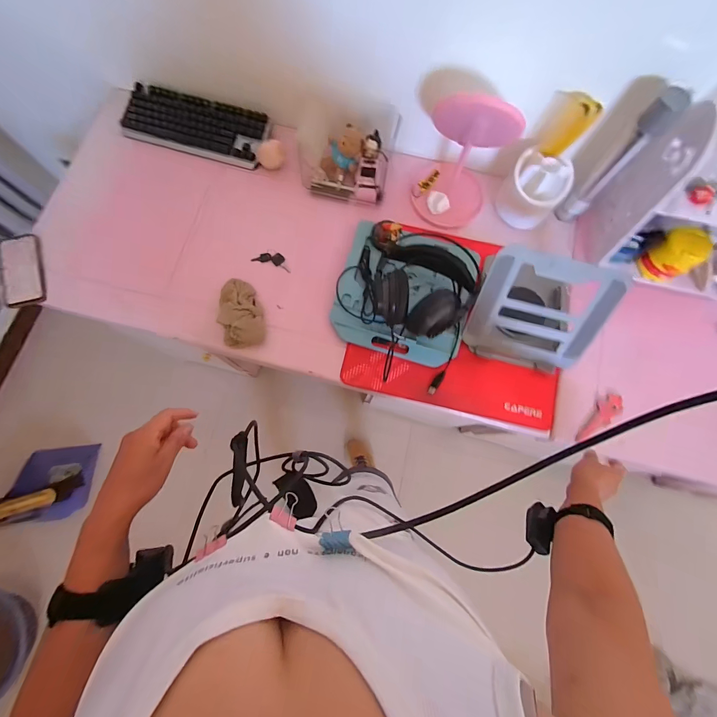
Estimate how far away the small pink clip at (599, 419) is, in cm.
68.4
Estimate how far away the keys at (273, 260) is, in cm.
74.9
